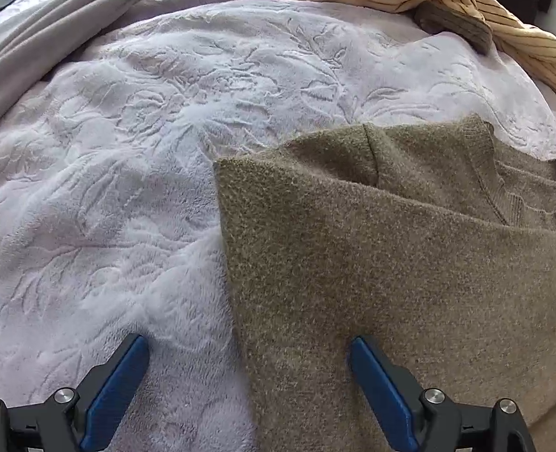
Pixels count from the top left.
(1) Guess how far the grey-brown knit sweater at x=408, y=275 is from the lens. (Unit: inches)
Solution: about 5.0 inches
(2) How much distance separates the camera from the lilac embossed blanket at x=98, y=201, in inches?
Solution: about 5.6 inches
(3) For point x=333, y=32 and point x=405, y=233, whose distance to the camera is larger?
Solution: point x=333, y=32
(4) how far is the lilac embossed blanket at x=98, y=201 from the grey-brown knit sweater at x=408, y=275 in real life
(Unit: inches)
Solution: about 6.7 inches
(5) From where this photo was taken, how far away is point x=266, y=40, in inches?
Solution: about 8.9 inches
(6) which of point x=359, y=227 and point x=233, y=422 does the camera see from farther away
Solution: point x=359, y=227
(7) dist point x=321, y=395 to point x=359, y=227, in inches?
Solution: about 3.0 inches
